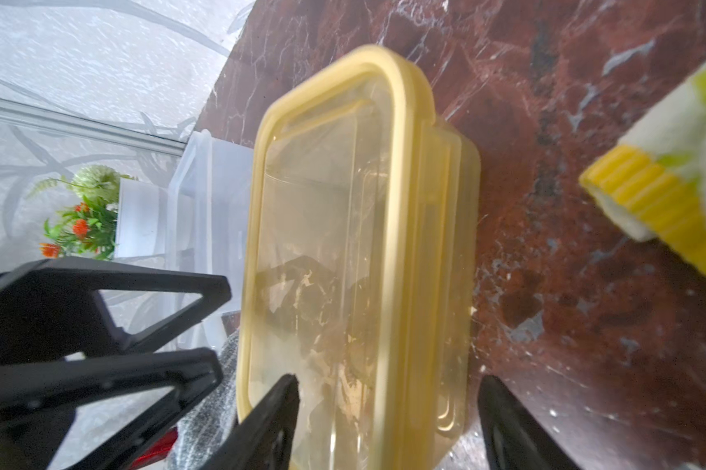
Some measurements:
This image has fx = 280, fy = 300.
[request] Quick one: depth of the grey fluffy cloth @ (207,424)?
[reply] 225mm
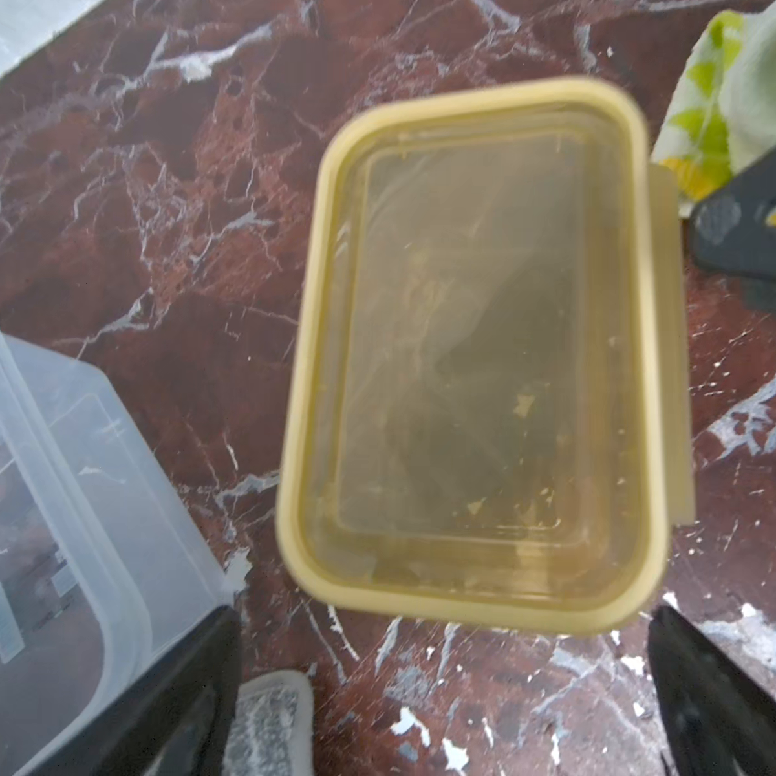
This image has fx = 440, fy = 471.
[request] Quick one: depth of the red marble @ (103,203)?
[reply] 267mm
